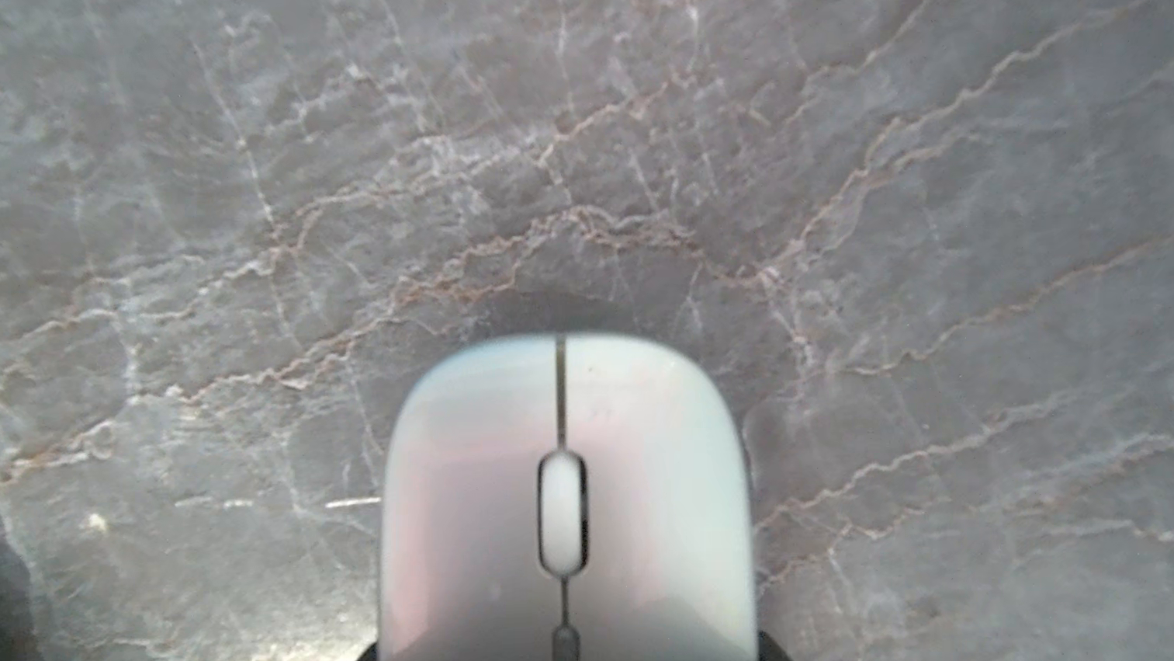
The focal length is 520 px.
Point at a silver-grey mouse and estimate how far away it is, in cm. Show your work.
Pixel: (569, 644)
Endpoints: (381, 599), (753, 596)
Apparent span = sqrt((753 - 381)**2 + (599 - 596)**2) = 372 px
Physical span ~ 5.2 cm
Depth = focal length * physical span / apparent span = 520 * 5.2 / 372 = 7.3 cm
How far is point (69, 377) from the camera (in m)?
0.097
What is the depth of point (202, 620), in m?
0.101
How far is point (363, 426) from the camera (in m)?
0.097
